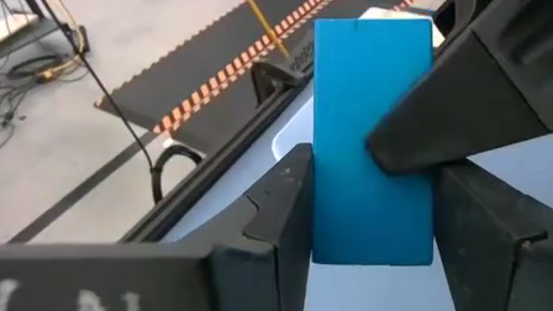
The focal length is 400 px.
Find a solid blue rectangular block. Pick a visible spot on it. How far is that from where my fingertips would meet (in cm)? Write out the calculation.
Where the fingertips would meet: pixel (370, 170), depth ≈ 11.0 cm
Solid blue rectangular block: pixel (372, 59), depth ≈ 9.9 cm
Ahead = object depth - fingertip depth = 9.9 - 11.0 = -1.1 cm
Right of the fingertips ≈ 0.0 cm
Down from the fingertips ≈ -2.9 cm
Distance = √(ahead² + right² + down²) = √((-1.1)² + 0.0² + (-2.9)²) = 3.1 cm
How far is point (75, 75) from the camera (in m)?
2.148
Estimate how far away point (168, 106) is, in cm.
185.1
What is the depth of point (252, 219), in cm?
6.7
